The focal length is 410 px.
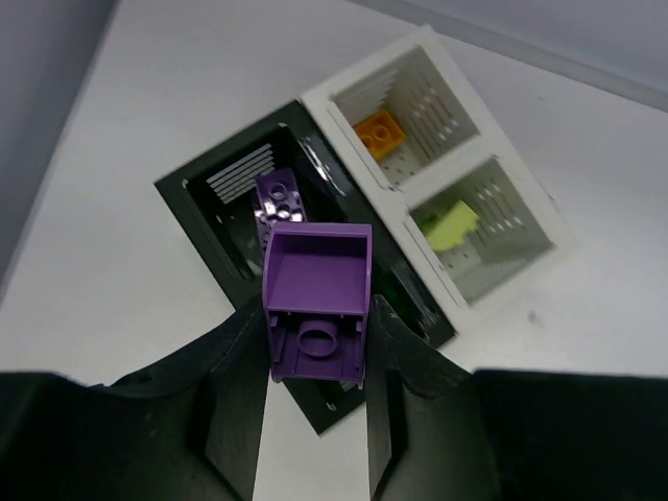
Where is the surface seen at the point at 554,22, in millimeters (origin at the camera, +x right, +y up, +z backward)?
(225, 235, -404)

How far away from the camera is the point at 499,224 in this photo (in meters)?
0.316

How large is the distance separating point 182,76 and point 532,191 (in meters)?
0.332

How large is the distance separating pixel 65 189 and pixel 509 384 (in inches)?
17.08

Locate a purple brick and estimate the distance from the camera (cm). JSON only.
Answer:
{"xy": [316, 282], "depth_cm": 12.5}

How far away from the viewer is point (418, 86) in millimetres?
307

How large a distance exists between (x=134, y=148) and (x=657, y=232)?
1.745 feet

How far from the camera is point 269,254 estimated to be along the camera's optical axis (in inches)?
4.91

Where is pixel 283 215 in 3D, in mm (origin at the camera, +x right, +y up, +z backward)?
(-37, 33, -325)

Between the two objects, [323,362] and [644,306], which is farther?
[644,306]

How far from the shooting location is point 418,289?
26.1cm

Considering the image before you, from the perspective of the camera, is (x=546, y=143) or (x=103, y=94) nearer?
(x=103, y=94)

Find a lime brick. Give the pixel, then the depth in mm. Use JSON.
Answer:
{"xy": [451, 225], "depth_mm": 317}

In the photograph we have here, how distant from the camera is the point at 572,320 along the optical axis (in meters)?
0.402

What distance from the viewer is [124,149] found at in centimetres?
38.2

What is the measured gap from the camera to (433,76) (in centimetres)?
28.5

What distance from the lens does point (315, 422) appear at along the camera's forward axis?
9.65 inches

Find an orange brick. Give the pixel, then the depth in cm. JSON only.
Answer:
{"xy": [379, 132], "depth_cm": 35.8}

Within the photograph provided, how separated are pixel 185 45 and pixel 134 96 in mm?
71

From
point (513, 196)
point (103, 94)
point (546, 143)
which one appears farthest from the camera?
point (546, 143)
